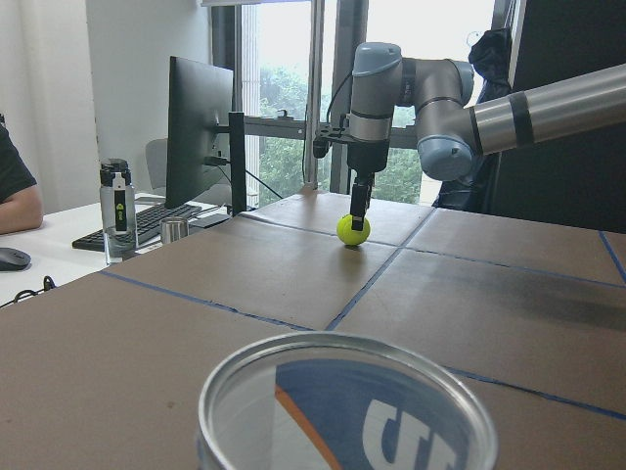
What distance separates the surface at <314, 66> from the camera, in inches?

approx. 49.3 in

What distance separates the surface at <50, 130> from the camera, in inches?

approx. 87.3 in

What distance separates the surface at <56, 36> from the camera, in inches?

approx. 81.9 in

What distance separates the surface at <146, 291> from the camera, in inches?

approx. 26.6 in

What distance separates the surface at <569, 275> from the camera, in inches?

approx. 32.2 in

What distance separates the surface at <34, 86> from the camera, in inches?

approx. 86.2 in

